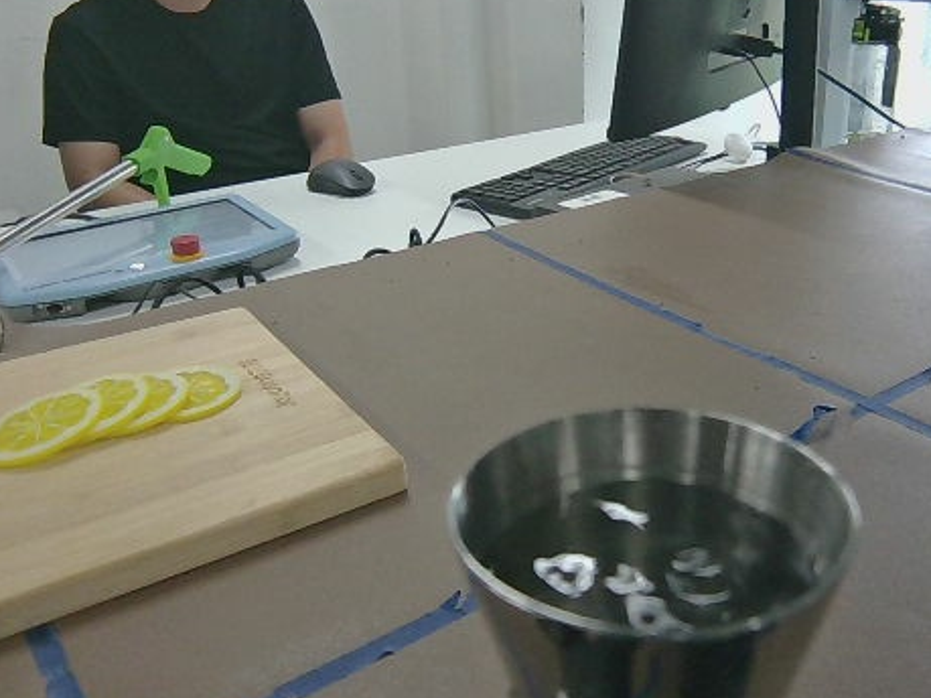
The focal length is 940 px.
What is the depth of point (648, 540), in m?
0.13
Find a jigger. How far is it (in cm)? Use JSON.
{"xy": [654, 556], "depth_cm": 12.7}
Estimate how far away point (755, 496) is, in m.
0.13
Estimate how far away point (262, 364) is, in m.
0.54
